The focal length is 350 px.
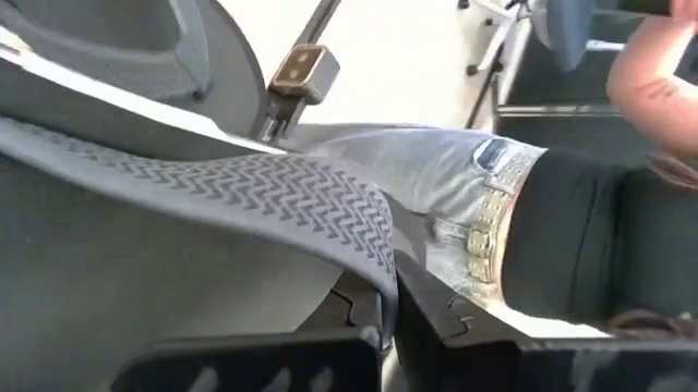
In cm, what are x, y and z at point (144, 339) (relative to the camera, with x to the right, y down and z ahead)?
(-14.8, 9.9, 24.8)

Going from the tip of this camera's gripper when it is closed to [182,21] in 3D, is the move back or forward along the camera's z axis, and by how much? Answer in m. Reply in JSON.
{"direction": "forward", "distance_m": 0.102}

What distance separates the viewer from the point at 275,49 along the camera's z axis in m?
0.32

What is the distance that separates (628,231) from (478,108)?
2.24 metres

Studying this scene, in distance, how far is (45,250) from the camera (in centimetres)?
21.0

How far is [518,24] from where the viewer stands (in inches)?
108.46

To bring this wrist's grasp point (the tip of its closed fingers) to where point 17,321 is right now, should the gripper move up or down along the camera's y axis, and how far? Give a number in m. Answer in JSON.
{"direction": "down", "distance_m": 0.054}

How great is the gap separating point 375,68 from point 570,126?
5.146 feet

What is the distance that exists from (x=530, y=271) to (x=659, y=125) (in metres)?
0.28

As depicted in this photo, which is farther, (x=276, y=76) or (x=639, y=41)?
(x=639, y=41)

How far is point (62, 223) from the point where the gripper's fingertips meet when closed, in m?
0.21

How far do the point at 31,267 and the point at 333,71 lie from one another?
25.1 centimetres

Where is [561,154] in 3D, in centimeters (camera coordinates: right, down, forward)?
(37.8, -8.3, 63.3)

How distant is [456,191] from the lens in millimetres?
651

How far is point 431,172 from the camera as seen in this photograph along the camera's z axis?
27.46 inches

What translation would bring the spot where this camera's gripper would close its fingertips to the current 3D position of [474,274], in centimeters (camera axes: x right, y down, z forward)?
(21.6, 11.9, 53.7)

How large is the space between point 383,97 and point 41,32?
169.0 cm

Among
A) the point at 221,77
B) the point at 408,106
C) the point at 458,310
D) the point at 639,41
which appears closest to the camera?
the point at 458,310

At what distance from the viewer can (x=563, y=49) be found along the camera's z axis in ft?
6.83

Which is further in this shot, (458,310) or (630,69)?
(630,69)

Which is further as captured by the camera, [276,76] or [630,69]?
[630,69]

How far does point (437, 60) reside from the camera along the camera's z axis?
208.9 centimetres

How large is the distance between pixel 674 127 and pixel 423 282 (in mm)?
614

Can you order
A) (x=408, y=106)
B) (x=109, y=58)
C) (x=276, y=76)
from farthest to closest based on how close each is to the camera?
1. (x=408, y=106)
2. (x=276, y=76)
3. (x=109, y=58)

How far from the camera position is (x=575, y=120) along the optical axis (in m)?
2.40

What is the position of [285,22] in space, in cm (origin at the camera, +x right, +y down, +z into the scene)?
(-6.1, -16.2, 31.9)

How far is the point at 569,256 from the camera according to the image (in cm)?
55.8
